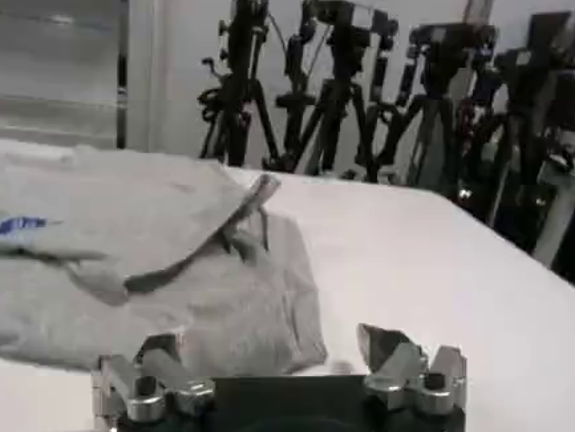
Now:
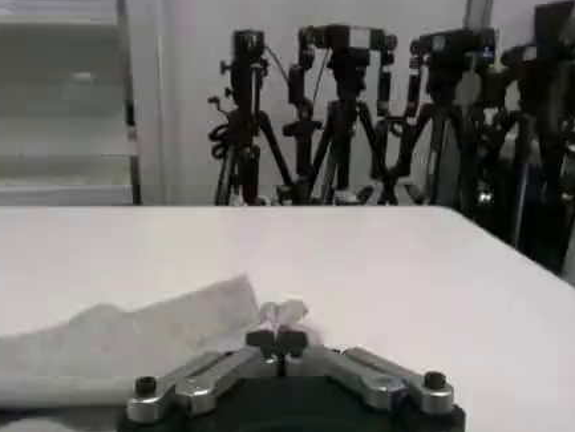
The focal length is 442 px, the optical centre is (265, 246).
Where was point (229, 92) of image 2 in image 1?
[224, 55]
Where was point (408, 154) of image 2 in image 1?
[394, 144]
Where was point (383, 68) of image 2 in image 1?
[380, 52]
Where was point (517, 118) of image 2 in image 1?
[503, 121]
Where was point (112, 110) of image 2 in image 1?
[101, 59]
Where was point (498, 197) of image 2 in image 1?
[476, 196]
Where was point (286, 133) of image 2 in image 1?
[278, 104]
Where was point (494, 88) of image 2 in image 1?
[486, 87]
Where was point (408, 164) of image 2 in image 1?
[392, 153]
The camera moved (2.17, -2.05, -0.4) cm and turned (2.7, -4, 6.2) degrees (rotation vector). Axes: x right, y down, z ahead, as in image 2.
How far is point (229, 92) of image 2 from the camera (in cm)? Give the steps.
In image 1: (224, 55)
Lens distortion: small
Without the rotation = (224, 55) rotated by (-2.7, 4, -6.2) degrees = (237, 84)
Disparity in x = 237 - 229 = 8 px, too small to triangulate
Estimated depth: about 109.2 cm
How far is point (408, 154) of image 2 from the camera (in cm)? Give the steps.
In image 1: (394, 144)
Lens distortion: small
Without the rotation = (394, 144) rotated by (-2.7, 4, -6.2) degrees = (416, 149)
Disparity in x = 416 - 408 = 8 px, too small to triangulate
Estimated depth: about 131.8 cm
